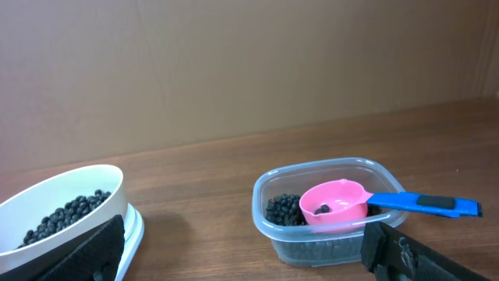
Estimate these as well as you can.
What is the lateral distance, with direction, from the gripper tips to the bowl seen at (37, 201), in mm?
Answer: Left: 303 millimeters.
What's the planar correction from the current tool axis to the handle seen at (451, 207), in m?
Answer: Right: 0.168 meters and down: 0.065 meters.
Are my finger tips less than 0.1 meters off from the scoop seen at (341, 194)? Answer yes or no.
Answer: No.
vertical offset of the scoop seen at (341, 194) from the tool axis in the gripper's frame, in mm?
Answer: Down: 120 millimeters.
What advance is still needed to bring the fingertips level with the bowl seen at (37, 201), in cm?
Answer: 21.6 centimeters.
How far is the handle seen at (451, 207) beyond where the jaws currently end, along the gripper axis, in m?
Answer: 0.094 meters.
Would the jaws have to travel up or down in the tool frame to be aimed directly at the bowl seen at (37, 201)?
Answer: Down.
